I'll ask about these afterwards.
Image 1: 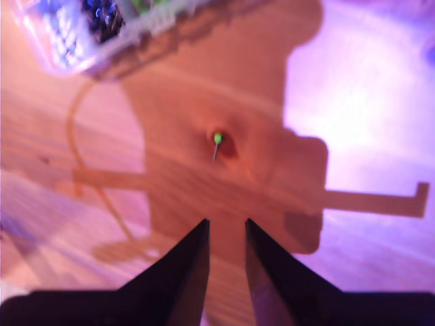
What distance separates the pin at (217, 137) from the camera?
Roughly 15.7 centimeters.

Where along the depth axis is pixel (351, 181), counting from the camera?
I'd estimate 14.9 centimeters.

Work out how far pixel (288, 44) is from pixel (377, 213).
Estimated: 9.1 centimeters.

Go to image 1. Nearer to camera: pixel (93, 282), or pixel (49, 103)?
Pixel (49, 103) is closer to the camera.

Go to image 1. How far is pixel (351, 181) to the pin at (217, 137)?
6.9 centimeters or so.

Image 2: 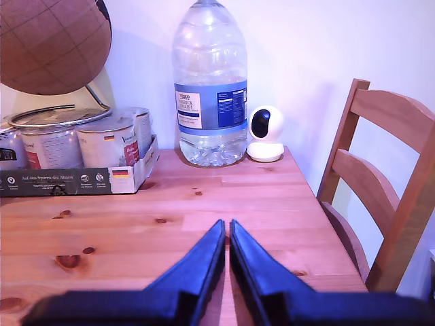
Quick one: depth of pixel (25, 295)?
It's roughly 33.1 centimeters from the lens.

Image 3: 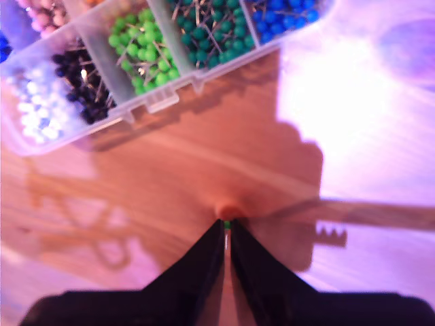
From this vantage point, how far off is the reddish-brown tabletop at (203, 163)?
The depth is 12.9 centimeters.

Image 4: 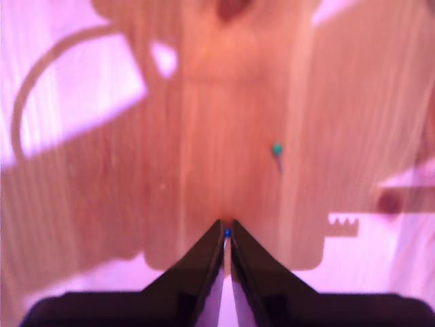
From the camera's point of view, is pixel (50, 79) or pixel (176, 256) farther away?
Looks like pixel (176, 256).

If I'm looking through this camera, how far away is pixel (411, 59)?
Roughly 11.2 centimeters.

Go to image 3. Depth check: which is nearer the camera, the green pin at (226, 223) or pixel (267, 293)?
Pixel (267, 293) sits closer.

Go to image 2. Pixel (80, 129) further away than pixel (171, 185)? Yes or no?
no

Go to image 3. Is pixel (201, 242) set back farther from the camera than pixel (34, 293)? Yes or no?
no

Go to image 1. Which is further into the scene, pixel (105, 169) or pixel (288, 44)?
Pixel (105, 169) is more distant.

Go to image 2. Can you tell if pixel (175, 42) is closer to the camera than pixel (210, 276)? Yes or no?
no

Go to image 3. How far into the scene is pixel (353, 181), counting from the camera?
Depth: 12.1 centimeters.

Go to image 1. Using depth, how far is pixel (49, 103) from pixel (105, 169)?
They're about 4.8 centimeters apart.

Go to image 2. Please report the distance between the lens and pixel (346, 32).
The camera is 64.8 centimeters from pixel (346, 32).

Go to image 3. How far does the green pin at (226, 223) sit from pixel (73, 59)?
Roughly 8.7 centimeters in a straight line.

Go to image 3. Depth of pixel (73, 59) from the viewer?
I'd estimate 11.2 centimeters.

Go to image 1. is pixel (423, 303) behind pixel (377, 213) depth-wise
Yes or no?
no

